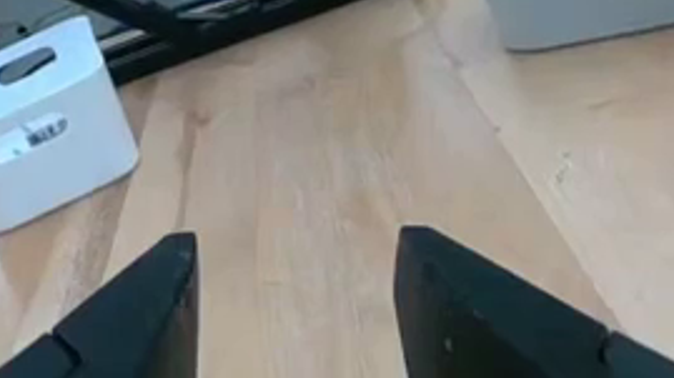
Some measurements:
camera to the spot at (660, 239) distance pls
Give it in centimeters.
35.3cm, roughly.
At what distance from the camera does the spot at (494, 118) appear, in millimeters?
It's about 476mm away.
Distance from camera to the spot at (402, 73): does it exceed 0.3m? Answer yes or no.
yes
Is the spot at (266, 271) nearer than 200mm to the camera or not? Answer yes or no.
no
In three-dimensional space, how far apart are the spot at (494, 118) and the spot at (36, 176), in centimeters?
Close to 30.3cm.
